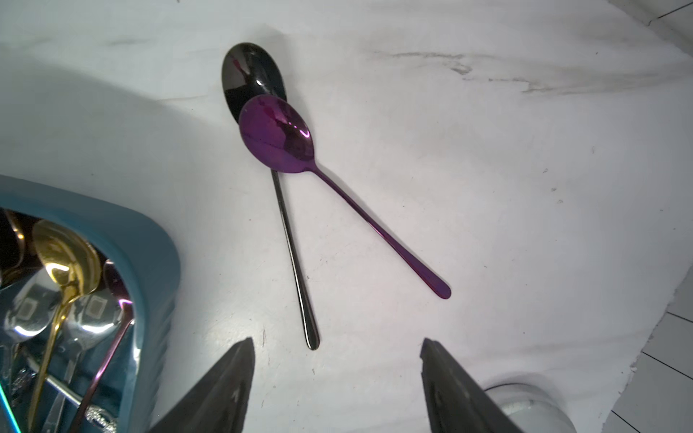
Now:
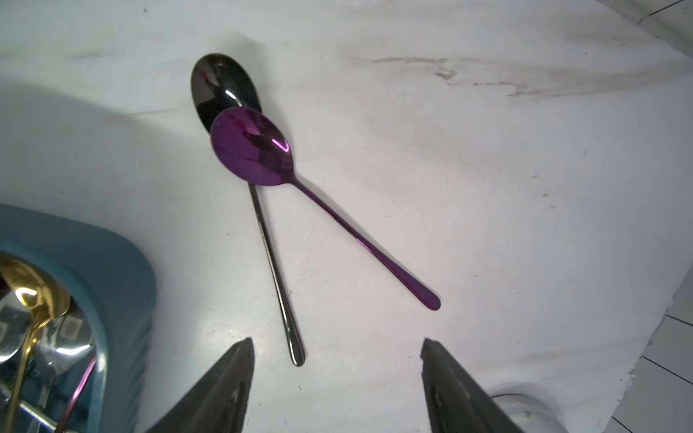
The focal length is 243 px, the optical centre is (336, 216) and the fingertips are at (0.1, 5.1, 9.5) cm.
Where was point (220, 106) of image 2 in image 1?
[250, 93]
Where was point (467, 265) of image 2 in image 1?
[477, 256]
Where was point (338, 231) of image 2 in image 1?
[355, 219]
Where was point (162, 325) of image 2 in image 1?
[184, 306]
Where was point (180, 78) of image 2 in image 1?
[209, 66]
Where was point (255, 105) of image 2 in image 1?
[281, 94]
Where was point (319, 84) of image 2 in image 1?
[342, 76]
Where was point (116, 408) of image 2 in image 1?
[143, 385]
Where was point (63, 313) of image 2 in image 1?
[92, 290]
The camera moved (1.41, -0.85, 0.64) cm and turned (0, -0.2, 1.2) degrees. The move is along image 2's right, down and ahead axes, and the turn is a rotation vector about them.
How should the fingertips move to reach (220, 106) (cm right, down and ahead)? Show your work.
Same point in image 1: (250, 93)
Lens distortion: small
Corrected for the turn = (250, 93) rotated by (0, 0.2, -1.2) degrees = (248, 95)
Disparity in x = 248 - 220 = 28 px
Pixels from centre = 248 - 336 = -88 px
Depth = (focal length * move right - pixels from centre * move ahead) / disparity = (243 * 1.41 - (-88) * 0.64) / 28 = (342.63 - (-56.32)) / 28 = 398.95 / 28 = 14.2 cm
Right of the camera: about -6.8 cm
Down from the camera: about -6.0 cm
Offset = (right, down, depth) - fingertips = (-6.8, -6.0, 14.2) - (0.1, 5.1, 9.5) = (-6.9, -11.1, 4.7) cm
If I closed now, would that point be between the fingertips? no
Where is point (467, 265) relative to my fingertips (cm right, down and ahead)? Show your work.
Same point in image 1: (477, 256)
Lens distortion: small
Corrected for the turn = (477, 256) rotated by (0, 0.2, -1.2) degrees = (479, 253)
Disparity in x = 479 - 467 = 12 px
Pixels from centre = 479 - 336 = 143 px
Depth = (focal length * move right - pixels from centre * move ahead) / disparity = (243 * 1.41 - 143 * 0.64) / 12 = (342.63 - 91.52) / 12 = 251.11 / 12 = 20.9 cm
Right of the camera: about 11.3 cm
Down from the camera: about 4.0 cm
Offset = (right, down, depth) - fingertips = (11.3, 4.0, 20.9) - (0.1, 5.1, 9.5) = (11.2, -1.1, 11.4) cm
If I closed now, would that point be between the fingertips? no
